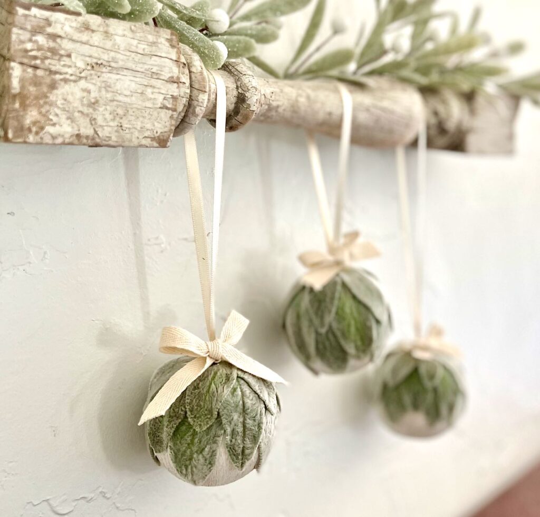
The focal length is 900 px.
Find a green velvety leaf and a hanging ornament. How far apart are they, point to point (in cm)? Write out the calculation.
Green velvety leaf: pixel (242, 423), depth ≈ 46.7 cm
Hanging ornament: pixel (210, 374), depth ≈ 47.2 cm
Gap across the image ≈ 3.0 cm
Depth gap = 47.2 − 46.7 = 0.5 cm
Distance = √(gap across the image² + depth gap²) = √(3.0² + 0.5²) = 3.0 cm
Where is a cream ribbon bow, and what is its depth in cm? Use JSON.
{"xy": [202, 361], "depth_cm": 48.0}
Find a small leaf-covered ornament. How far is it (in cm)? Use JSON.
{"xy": [213, 424], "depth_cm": 46.3}
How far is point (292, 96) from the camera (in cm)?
52.8
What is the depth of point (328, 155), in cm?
64.2
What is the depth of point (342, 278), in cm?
56.4
